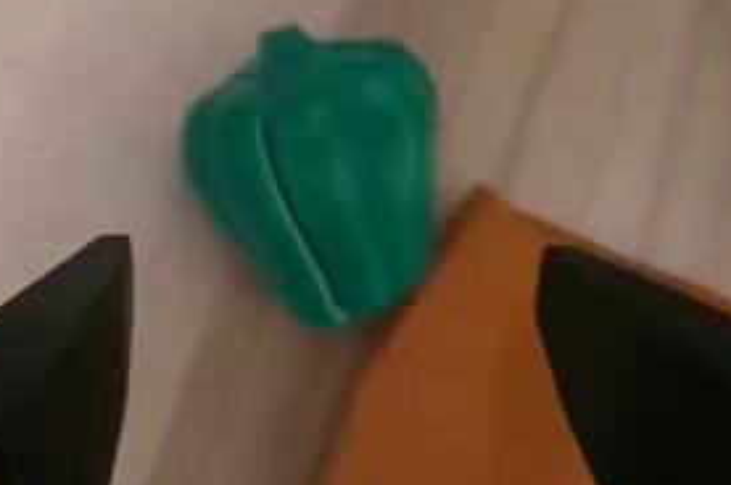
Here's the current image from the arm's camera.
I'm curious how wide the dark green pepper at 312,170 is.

Just about 4.8 centimeters.

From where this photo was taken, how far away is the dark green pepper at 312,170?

About 15.4 centimeters.

